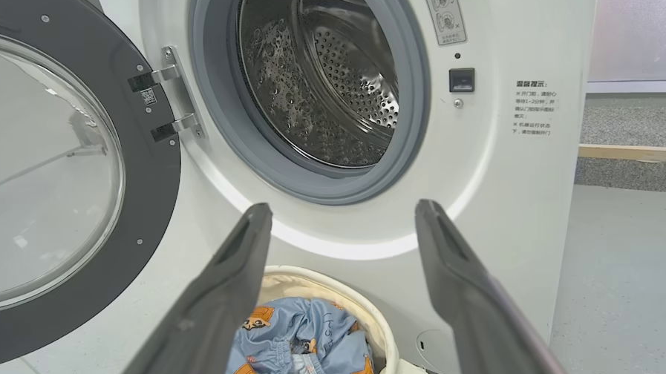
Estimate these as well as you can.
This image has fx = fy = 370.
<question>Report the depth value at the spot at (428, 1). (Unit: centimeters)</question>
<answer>Roughly 30.9 centimeters from the viewpoint.</answer>
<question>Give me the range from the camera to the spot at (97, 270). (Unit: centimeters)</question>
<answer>That's 50.6 centimeters.</answer>
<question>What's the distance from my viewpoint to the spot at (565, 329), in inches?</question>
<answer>Maybe 24.2 inches.</answer>
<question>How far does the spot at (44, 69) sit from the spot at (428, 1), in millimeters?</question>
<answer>Estimated: 419 millimeters.</answer>
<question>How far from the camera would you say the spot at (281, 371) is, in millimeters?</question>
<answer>442 millimeters from the camera.</answer>
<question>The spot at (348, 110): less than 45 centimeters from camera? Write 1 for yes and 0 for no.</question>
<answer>0</answer>
